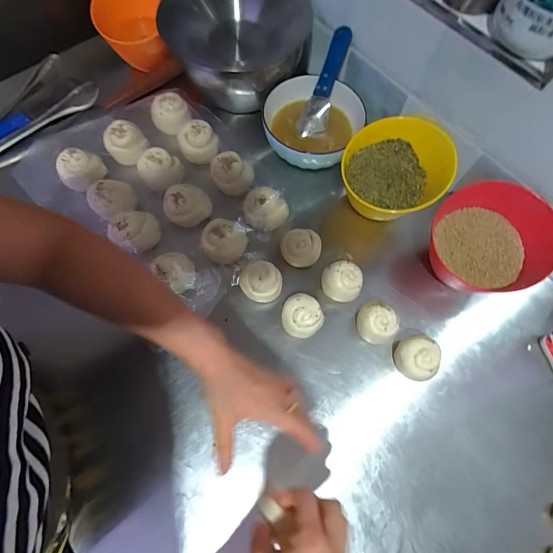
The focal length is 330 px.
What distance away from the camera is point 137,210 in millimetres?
549

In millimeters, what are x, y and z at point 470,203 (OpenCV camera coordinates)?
(302, -113, 509)

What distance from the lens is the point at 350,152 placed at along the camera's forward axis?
1.770 ft

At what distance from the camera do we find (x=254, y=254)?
1.767ft

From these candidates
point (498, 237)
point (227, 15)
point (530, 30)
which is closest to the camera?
point (530, 30)

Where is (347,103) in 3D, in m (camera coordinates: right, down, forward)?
(0.136, -0.330, 0.625)

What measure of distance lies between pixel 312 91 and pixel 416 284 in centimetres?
40.3

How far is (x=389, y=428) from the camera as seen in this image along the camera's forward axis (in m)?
0.472

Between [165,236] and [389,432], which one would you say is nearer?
[389,432]

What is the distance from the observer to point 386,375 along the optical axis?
1.617 ft

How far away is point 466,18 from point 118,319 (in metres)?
0.618

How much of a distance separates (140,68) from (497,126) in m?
0.673

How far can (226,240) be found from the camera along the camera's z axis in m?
0.515

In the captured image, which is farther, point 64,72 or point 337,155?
point 64,72

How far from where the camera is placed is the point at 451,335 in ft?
1.738

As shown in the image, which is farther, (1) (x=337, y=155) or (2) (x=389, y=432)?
(1) (x=337, y=155)

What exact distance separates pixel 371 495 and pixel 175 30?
814 millimetres

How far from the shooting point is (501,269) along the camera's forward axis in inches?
19.12

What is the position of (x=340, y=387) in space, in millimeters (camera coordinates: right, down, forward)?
(96, 166, 490)

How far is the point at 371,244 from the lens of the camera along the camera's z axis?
1.894 feet

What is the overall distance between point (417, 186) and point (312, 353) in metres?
0.322

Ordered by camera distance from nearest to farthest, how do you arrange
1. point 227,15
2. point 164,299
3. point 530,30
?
point 164,299 < point 530,30 < point 227,15

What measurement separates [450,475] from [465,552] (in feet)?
0.272
